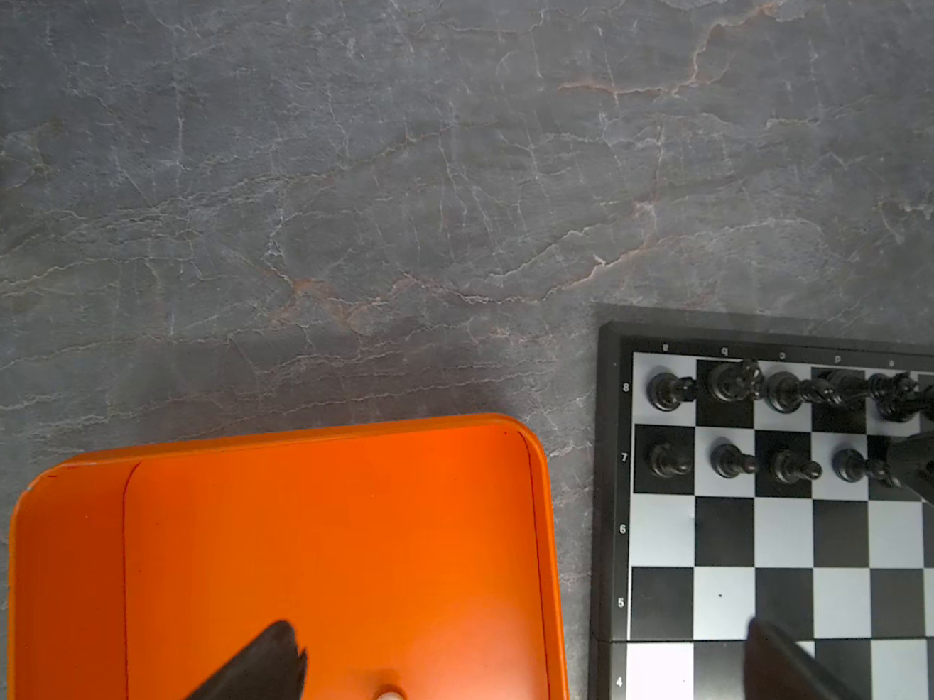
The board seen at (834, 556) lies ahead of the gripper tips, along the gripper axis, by 11 centimeters.
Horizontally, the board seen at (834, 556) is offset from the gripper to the right.
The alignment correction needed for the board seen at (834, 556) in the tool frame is 16 centimeters to the right and 10 centimeters down.
